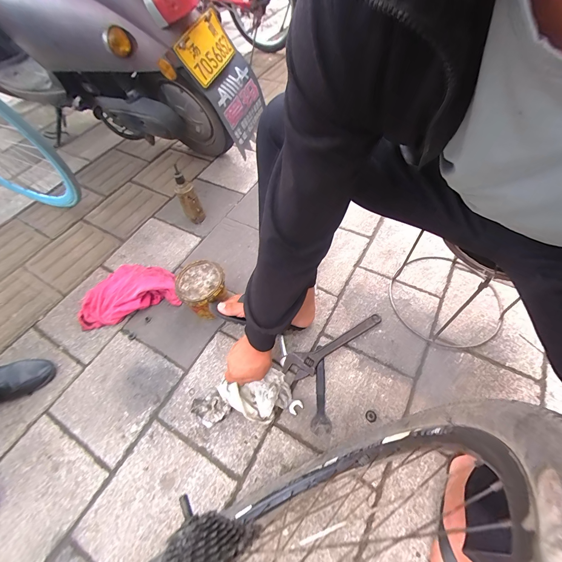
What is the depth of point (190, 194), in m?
0.93
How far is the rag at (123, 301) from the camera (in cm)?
85.1
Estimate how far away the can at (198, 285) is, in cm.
79.2
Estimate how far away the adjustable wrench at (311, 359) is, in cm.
73.6
